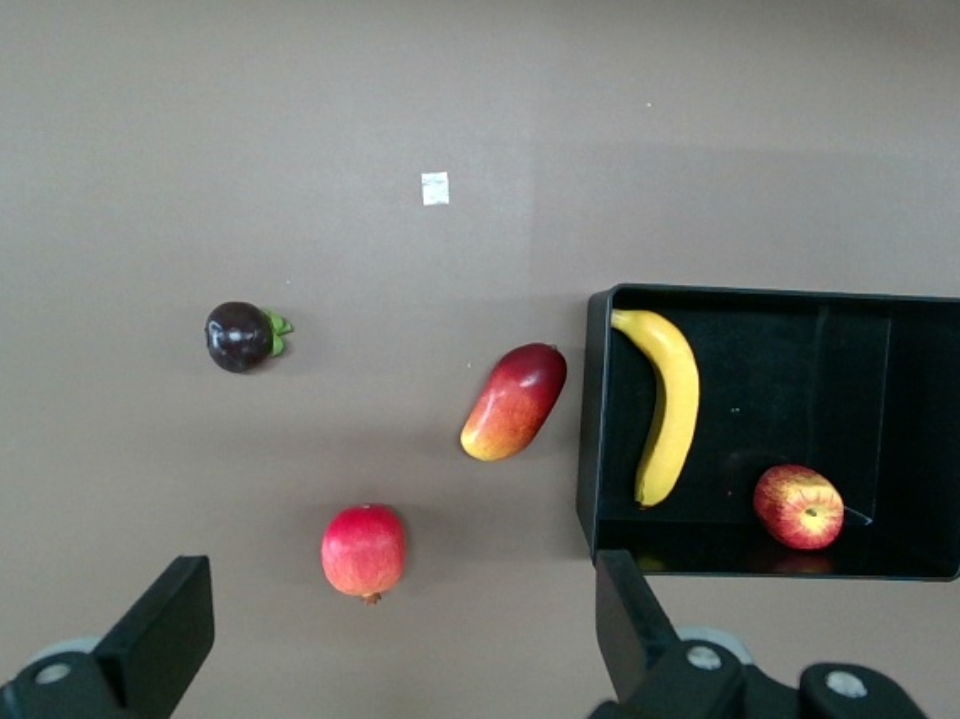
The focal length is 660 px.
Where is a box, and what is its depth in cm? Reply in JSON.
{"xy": [854, 389], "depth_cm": 63.8}
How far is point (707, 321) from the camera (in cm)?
62.7
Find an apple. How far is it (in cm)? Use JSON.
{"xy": [798, 503], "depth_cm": 57.9}
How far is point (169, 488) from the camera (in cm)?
61.6
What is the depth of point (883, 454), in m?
0.638
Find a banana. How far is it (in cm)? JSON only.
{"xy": [648, 329], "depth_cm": 58.8}
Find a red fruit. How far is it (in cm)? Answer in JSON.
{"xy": [363, 549], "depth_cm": 56.3}
